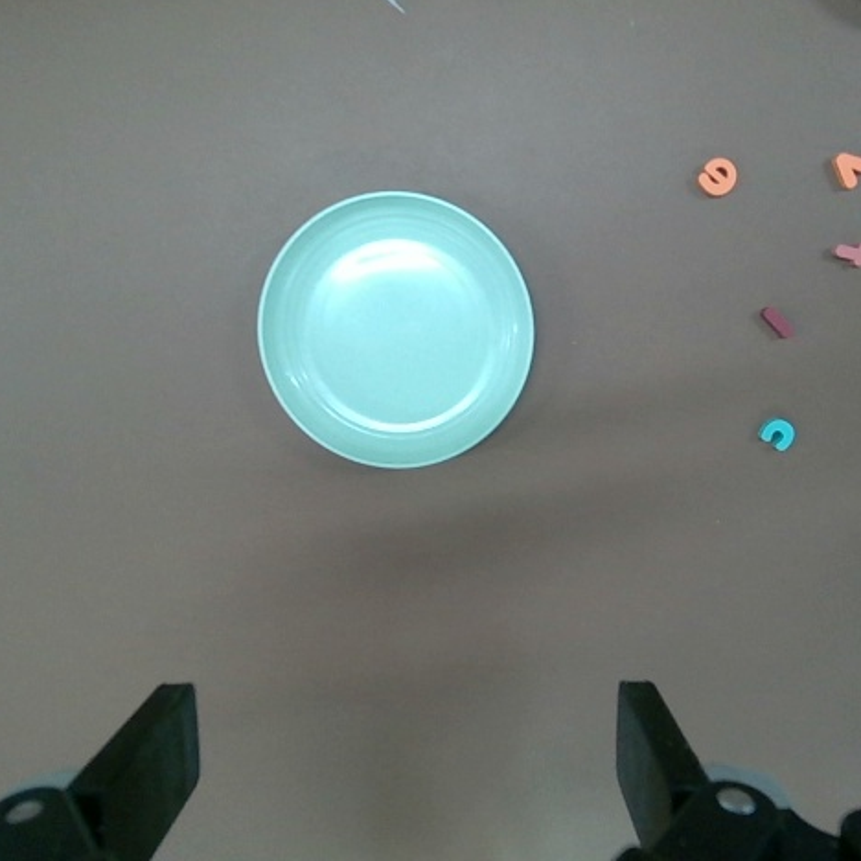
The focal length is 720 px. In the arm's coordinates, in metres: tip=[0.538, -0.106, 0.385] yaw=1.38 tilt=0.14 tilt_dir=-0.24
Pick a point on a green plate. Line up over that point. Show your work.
Green plate: pixel (396, 328)
Spot straight below the gripper: (443, 393)
Gap right in the image: about -0.034 m
Gap up in the image: about 0.048 m
Image right, in the arm's axes = (cos(yaw), sin(yaw)) = (cos(1.38), sin(1.38)) = (0.190, 0.982)
Image up, in the arm's axes = (-sin(yaw), cos(yaw)) = (-0.982, 0.190)
Move = gap right * image right + gap up * image up = -0.034 * (0.190, 0.982) + 0.048 * (-0.982, 0.190) = (-0.054, -0.024) m
Goal = tip + move = (0.538, -0.106) + (-0.054, -0.024) = (0.484, -0.130) m
Distance to move = sqrt((-0.054)^2 + (-0.024)^2) = 0.059 m
Lined up to begin with (within 0.02 m)? 0.059 >= 0.02, so no
